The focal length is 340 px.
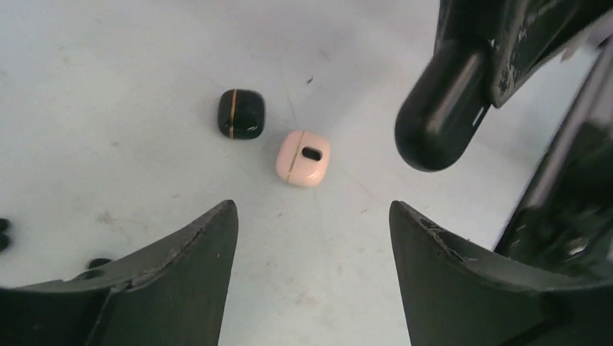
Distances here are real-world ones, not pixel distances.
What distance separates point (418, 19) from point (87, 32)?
0.399 m

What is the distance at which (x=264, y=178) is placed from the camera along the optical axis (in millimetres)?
316

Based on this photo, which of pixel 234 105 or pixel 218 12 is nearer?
pixel 234 105

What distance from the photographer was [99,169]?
0.988ft

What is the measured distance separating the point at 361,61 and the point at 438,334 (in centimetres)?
36.1

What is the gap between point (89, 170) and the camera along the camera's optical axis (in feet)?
0.983

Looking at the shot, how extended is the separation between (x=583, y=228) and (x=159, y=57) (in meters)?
0.459

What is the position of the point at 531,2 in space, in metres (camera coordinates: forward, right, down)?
(0.134, 0.091, -0.069)

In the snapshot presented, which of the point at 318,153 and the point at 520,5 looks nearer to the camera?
the point at 520,5

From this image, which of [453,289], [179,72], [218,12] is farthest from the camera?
[218,12]

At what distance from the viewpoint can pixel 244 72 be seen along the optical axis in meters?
0.373

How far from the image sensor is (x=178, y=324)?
0.093m

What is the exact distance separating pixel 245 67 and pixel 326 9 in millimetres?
147

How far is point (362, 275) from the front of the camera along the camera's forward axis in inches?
11.26

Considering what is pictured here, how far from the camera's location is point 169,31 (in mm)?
388

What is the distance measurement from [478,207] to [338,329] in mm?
180

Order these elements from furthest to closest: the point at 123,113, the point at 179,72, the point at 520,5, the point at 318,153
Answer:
1. the point at 179,72
2. the point at 123,113
3. the point at 318,153
4. the point at 520,5

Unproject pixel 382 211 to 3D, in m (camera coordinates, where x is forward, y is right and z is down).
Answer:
(0.315, 0.070, 0.035)

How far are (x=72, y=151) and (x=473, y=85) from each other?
32.2cm

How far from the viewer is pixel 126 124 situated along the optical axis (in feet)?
1.067

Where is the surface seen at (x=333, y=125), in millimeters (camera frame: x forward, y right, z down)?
(354, 28, -49)

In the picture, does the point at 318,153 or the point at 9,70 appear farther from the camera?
the point at 9,70

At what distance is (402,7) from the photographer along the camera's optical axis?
46.2 cm
